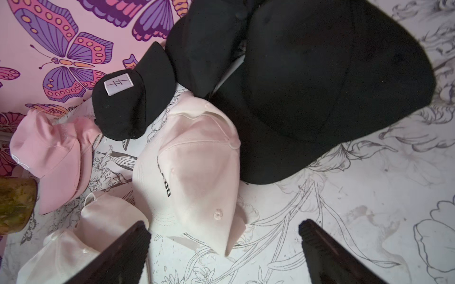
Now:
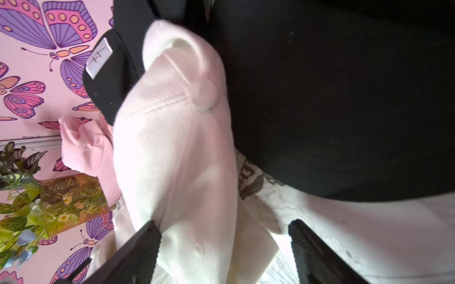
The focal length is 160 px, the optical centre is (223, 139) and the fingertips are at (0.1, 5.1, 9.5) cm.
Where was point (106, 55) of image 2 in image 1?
[127, 85]
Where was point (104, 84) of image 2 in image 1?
[119, 102]
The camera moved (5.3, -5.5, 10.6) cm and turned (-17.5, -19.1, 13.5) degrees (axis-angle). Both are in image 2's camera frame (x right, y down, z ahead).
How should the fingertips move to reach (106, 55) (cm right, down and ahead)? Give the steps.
In image 1: (127, 85)
Lens distortion: small
Without the rotation = (127, 85) rotated by (17.5, 19.1, -13.5) degrees = (167, 55)
Parallax in x = 167 - 106 = 61 px
Pixels from centre = 167 - 223 = -56 px
Depth = (focal length * move right - pixels from centre * move ahead) / parallax = (160 * 5.3 - (-56) * 10.6) / 61 = (848 - (-593.6)) / 61 = 1441.6 / 61 = 23.6 cm
Right of the camera: about -17.3 cm
Down from the camera: about -11.6 cm
Offset = (right, down, depth) - fingertips = (-17.3, -11.6, 23.6) - (0.1, 5.1, 9.5) = (-17.4, -16.7, 14.1) cm
Would the fingertips close on that exact spot? no
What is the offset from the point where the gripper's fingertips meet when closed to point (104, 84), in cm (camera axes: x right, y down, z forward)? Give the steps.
In image 1: (119, 102)
Lens distortion: small
Without the rotation = (119, 102) rotated by (17.5, 19.1, -13.5) degrees = (167, 75)
Parallax in x = 167 - 104 = 63 px
Pixels from centre = 167 - 223 = -56 px
Depth = (focal length * move right - pixels from centre * move ahead) / parallax = (160 * 5.3 - (-56) * 10.6) / 63 = (848 - (-593.6)) / 63 = 1441.6 / 63 = 22.9 cm
Right of the camera: about -17.0 cm
Down from the camera: about -7.4 cm
Offset = (right, down, depth) - fingertips = (-17.0, -7.4, 22.9) - (0.1, 5.1, 9.5) = (-17.1, -12.5, 13.4) cm
Would the fingertips close on that exact spot? no
